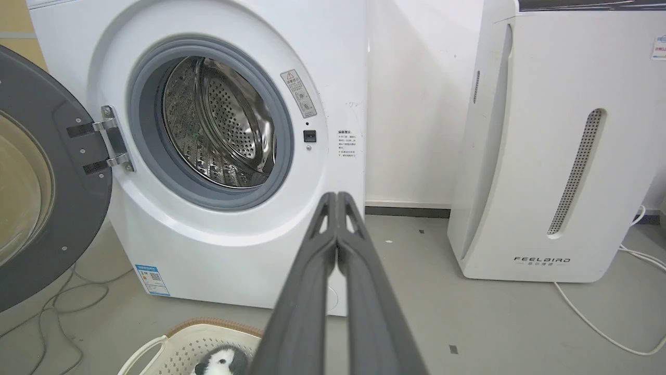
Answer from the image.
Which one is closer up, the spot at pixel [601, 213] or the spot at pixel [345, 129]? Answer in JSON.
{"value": "spot at pixel [345, 129]"}

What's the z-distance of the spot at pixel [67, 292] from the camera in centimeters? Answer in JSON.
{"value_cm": 76.1}

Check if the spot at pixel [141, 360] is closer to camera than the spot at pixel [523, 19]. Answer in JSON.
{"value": false}

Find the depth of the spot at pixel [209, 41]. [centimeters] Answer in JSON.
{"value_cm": 40.7}

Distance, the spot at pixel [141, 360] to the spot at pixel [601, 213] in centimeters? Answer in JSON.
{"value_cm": 112.8}

